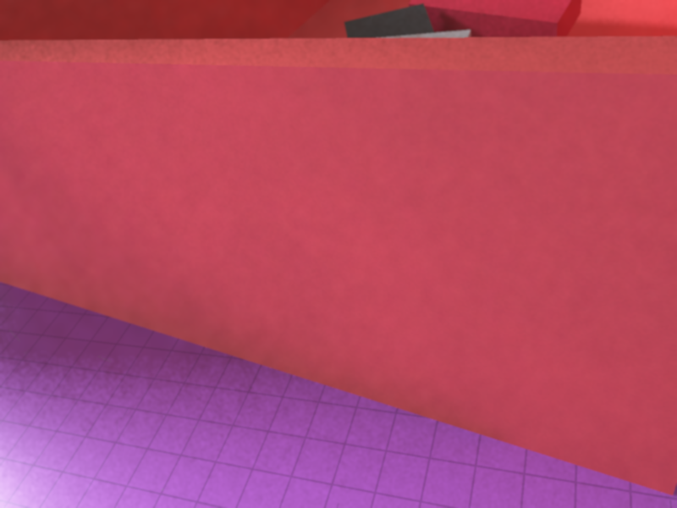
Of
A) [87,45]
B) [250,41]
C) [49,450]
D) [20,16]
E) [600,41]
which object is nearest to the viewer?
[600,41]

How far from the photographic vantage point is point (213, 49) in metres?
0.138

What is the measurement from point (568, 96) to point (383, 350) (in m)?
0.099

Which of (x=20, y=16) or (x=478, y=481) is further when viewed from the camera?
(x=20, y=16)

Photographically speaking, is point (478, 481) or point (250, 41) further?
point (478, 481)

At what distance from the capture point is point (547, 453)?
17.4 cm

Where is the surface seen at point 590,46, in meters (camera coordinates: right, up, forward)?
(0.042, 0.035, 0.100)

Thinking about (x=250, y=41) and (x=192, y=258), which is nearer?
(x=250, y=41)

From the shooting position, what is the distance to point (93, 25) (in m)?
0.310

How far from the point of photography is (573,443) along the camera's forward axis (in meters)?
0.164

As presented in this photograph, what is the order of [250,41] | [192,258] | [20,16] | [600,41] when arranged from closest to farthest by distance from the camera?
[600,41], [250,41], [192,258], [20,16]

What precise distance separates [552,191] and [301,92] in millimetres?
54

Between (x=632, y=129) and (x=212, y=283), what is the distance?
138mm

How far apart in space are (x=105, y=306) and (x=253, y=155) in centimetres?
14.5

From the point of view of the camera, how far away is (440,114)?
0.369ft

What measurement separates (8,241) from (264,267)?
146mm

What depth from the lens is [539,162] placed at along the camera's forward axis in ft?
0.359

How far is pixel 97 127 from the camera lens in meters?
0.169

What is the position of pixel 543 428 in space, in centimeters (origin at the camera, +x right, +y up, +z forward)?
(5.7, -4.8, 16.6)

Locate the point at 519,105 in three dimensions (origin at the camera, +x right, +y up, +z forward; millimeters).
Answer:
(31, 26, 104)

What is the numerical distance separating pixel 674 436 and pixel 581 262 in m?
0.056

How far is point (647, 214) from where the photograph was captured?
0.106 meters

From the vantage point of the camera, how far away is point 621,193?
10.6 cm
